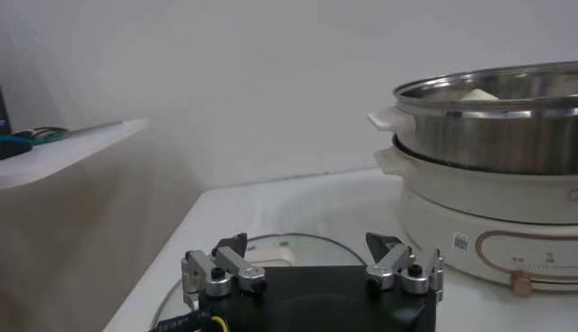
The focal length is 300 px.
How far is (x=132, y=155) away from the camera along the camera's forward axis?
2.426ft

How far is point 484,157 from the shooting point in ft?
0.98

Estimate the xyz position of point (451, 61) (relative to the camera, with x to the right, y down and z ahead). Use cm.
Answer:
(35.8, -24.0, 66.1)

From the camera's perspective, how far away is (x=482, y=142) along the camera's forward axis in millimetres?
294

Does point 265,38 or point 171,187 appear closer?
point 265,38

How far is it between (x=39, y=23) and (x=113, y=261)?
0.62 metres

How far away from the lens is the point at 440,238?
0.37 m

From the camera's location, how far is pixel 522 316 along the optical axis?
12.14 inches

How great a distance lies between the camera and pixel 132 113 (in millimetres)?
703

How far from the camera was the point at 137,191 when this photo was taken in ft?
2.54

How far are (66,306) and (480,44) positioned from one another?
1.34 metres

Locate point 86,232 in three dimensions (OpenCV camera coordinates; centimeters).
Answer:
(-57.1, 17.6, 81.6)

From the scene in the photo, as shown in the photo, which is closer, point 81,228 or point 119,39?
point 119,39

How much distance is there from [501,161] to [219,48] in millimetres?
578

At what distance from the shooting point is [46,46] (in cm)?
65.3

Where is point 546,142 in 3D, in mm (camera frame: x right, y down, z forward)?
(230, -24, 265)

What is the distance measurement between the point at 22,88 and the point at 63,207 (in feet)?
1.01

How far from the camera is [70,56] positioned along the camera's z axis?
659mm

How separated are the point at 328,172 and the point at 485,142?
47.0cm

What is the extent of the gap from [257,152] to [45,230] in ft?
2.10

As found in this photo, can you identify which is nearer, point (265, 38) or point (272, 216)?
point (272, 216)

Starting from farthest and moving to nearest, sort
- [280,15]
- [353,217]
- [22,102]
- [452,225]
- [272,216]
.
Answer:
1. [22,102]
2. [280,15]
3. [272,216]
4. [353,217]
5. [452,225]

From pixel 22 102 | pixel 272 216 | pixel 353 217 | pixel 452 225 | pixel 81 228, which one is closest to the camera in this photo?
pixel 452 225
